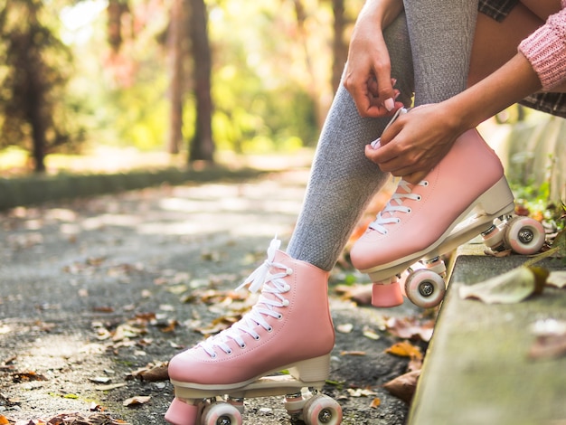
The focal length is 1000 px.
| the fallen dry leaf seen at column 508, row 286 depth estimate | 1.29 m. |
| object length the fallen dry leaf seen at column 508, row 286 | 0.11 m. |
